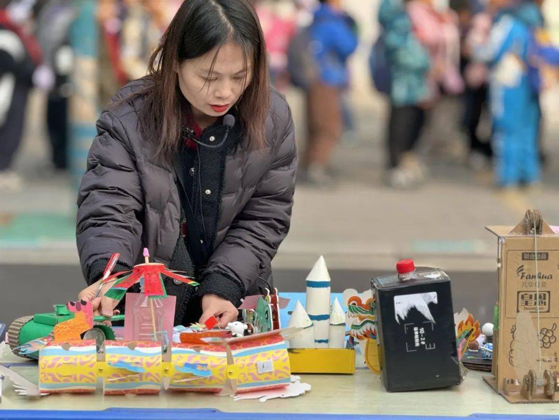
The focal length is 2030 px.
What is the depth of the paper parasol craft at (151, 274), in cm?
539.5
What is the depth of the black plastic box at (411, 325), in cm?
514.2
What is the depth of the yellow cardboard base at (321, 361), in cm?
547.2
